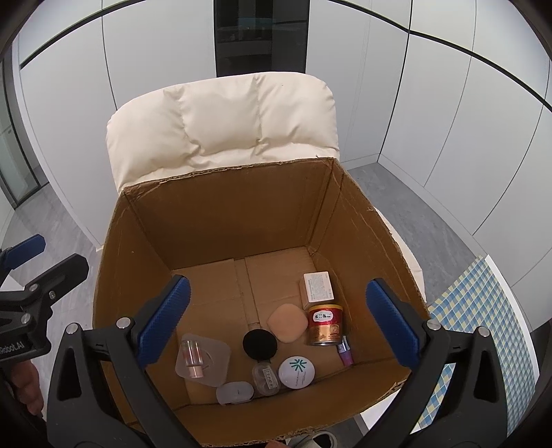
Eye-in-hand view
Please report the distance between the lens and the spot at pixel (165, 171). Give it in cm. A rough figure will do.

39cm

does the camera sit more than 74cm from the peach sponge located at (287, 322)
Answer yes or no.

no

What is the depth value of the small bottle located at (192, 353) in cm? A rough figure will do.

25cm

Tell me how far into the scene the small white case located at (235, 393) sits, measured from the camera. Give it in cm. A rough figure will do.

23cm

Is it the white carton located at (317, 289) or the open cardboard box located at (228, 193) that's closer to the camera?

the open cardboard box

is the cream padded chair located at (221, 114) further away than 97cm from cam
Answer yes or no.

no

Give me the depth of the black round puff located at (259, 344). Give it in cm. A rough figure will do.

29cm

